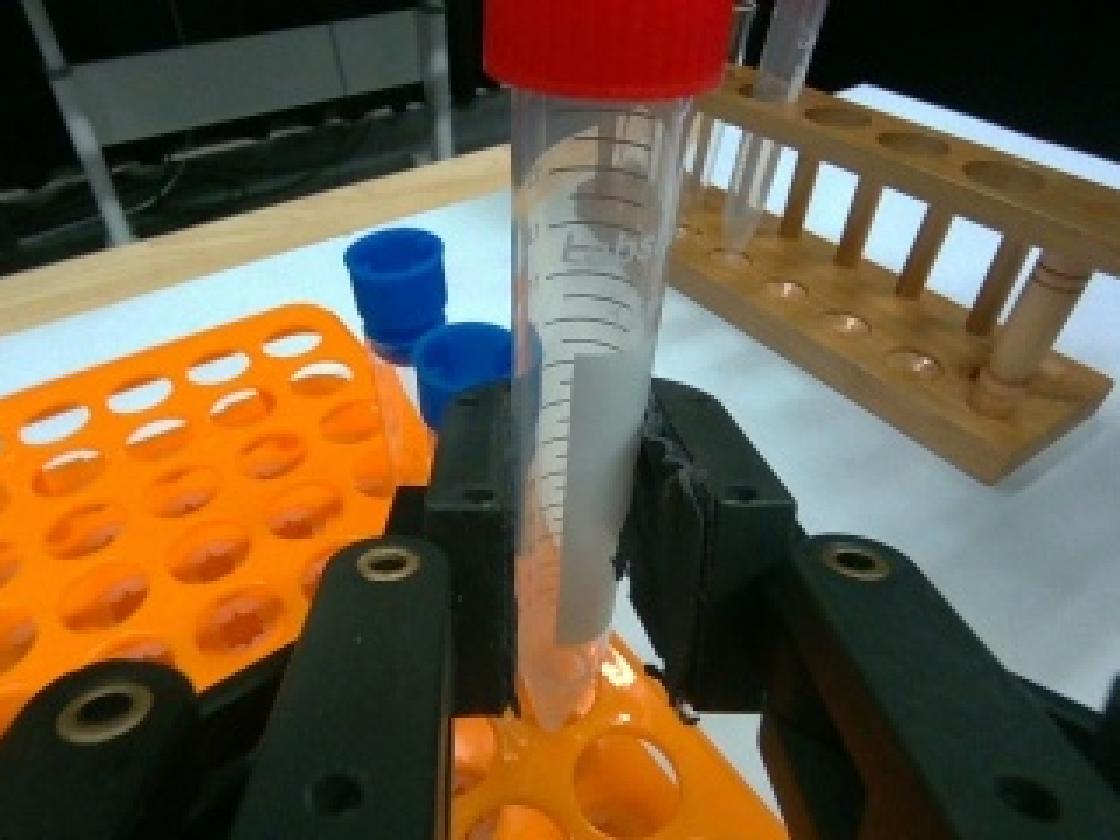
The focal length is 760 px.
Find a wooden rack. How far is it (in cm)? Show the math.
Location: (964, 376)
Endpoints: (865, 407), (954, 139)
Size in pixels = sqrt((954 - 865)^2 + (407 - 139)^2) = 282 px
Physical size ≈ 9.2 cm
Distance = focal length * physical size / size in pixels = 760 * 9.2 / 282 = 24.8 cm
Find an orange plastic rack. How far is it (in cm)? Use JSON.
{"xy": [124, 509], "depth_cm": 17.9}
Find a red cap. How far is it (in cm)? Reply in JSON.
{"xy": [568, 47], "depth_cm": 5.7}
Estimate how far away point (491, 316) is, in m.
0.32
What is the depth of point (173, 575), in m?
0.17
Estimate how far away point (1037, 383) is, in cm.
26.1
